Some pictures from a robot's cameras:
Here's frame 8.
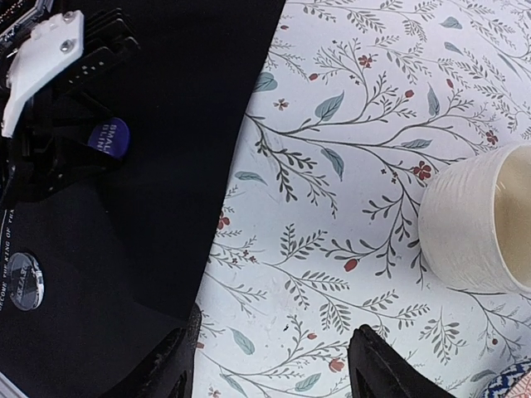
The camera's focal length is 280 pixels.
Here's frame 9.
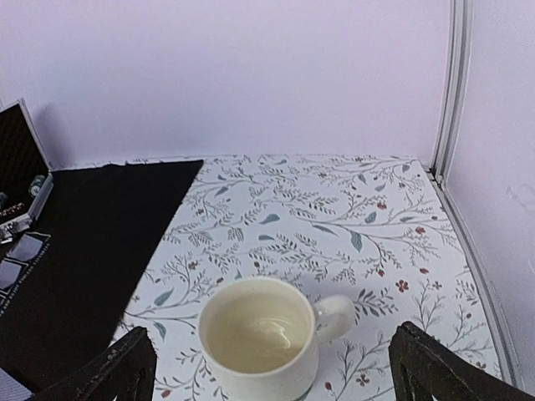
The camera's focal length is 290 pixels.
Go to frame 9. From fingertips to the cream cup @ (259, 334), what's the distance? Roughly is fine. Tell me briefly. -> About 183 millimetres straight-line.
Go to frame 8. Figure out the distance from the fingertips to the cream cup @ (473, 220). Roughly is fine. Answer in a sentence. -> It measures 124 millimetres.
